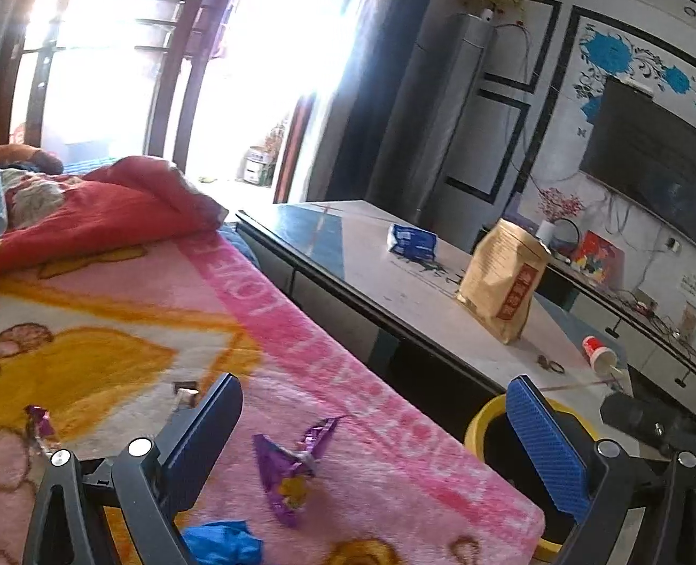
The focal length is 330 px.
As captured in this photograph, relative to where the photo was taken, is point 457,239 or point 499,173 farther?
point 457,239

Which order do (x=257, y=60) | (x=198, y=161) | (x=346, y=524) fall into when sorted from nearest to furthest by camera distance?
1. (x=346, y=524)
2. (x=257, y=60)
3. (x=198, y=161)

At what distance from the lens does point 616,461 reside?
5.0cm

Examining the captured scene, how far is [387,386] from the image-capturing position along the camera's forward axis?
0.31 m

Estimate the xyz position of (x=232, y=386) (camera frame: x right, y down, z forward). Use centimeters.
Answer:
(-4.0, 3.5, 10.3)

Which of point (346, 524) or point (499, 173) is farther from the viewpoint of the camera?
point (499, 173)

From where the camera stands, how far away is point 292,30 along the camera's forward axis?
185.9 cm

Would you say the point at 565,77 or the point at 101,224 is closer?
the point at 101,224

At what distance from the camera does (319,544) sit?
15.7 centimetres

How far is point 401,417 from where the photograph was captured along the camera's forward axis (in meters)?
0.28

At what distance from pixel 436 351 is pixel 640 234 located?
1.94 m

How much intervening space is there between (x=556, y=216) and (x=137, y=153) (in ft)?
8.09

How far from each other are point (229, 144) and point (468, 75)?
1945 mm

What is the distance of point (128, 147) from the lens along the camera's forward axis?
119.6 cm

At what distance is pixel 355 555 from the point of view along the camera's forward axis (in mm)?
154

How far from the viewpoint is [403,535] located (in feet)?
0.57

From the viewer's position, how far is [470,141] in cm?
214.6

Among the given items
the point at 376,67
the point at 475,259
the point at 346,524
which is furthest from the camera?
the point at 376,67

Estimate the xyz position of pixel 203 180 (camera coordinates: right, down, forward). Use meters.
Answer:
(-1.260, -0.877, 2.545)

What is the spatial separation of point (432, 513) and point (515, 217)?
2.22 metres

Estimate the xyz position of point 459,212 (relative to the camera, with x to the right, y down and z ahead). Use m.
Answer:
(0.831, -0.533, 2.330)

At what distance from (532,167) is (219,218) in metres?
2.17

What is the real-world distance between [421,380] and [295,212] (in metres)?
0.72
